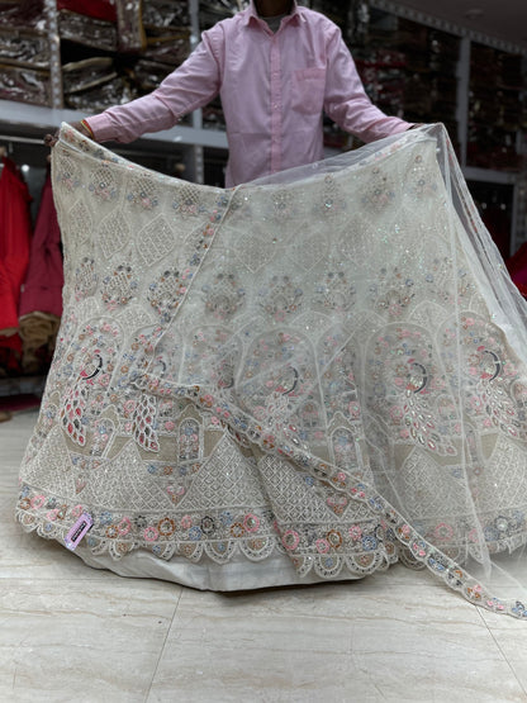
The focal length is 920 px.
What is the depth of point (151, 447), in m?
2.603
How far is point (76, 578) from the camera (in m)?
2.582
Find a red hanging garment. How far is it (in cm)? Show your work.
Pixel: (44, 261)
Edge pixels: (41, 312), (48, 174)
Size in the image = sqrt((48 - 41)^2 + (312 - 174)^2) = 138 px
Actual size ≈ 61.1 cm
Depth = focal length * actual size / size in the image = 920 * 61.1 / 138 = 407.3 cm
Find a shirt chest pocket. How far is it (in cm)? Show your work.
Pixel: (308, 90)
Edge pixels: (305, 113), (311, 69)
Size in the image = sqrt((311 - 305)^2 + (113 - 69)^2) = 44 px
Actual size ≈ 14.4 cm
Depth = focal length * actual size / size in the image = 920 * 14.4 / 44 = 301.1 cm
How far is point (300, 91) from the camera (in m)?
2.991
